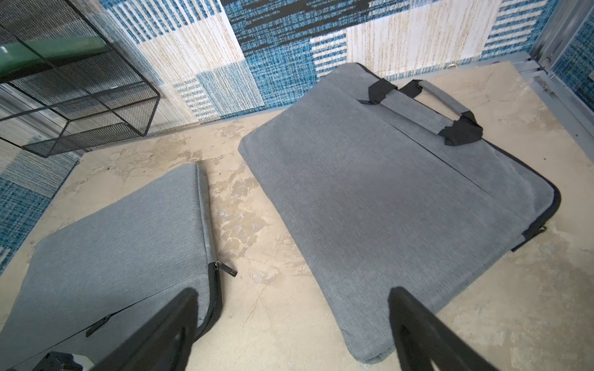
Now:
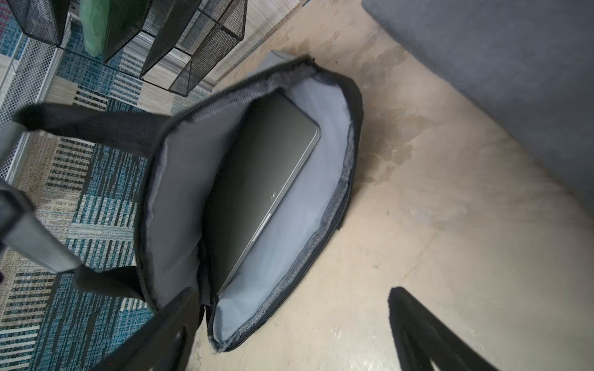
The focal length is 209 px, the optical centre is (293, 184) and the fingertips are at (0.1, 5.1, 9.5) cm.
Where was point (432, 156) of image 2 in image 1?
[265, 242]
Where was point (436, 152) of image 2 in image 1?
[267, 240]
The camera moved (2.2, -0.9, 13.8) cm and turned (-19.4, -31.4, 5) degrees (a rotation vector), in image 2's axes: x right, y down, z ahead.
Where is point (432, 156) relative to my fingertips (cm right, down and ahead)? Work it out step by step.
Same point in image 1: (265, 242)
Lens distortion: small
Corrected for the turn = (265, 242) rotated by (19.4, 31.4, -5) degrees = (387, 167)
Disparity in x = 387 - 432 = -45 px
Pixels from centre = 387 - 293 = 94 px
Depth = (focal length × move right - pixels from centre × move ahead) / disparity = (209 × 2.2 - 94 × 13.8) / (-45) = (459.8 - 1297.2) / (-45) = -837.4 / (-45) = 18.6 cm
Right of the camera = (x - centre x) × depth / focal length = (432 - 293) × 18.6 / 209 = 12.4 cm
Down from the camera = (y - centre y) × depth / focal length = (156 - 184) × 18.6 / 209 = -2.5 cm
Offset = (right, down, depth) - fingertips = (12.4, -2.5, 18.6) - (0.1, 5.1, 9.5) = (12.3, -7.6, 9.1) cm
Would closing now pinch that exact spot? no
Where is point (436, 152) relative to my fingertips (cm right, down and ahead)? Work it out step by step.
Same point in image 1: (267, 240)
Lens distortion: small
Corrected for the turn = (267, 240) rotated by (19.4, 31.4, -5) degrees = (390, 165)
Disparity in x = 390 - 436 = -46 px
Pixels from centre = 390 - 293 = 97 px
Depth = (focal length × move right - pixels from centre × move ahead) / disparity = (209 × 2.2 - 97 × 13.8) / (-46) = (459.8 - 1338.6) / (-46) = -878.8 / (-46) = 19.1 cm
Right of the camera ≈ 13.2 cm
Down from the camera ≈ -2.7 cm
Offset = (right, down, depth) - fingertips = (13.2, -2.7, 19.1) - (0.1, 5.1, 9.5) = (13.1, -7.8, 9.6) cm
Would closing now pinch that exact spot? no
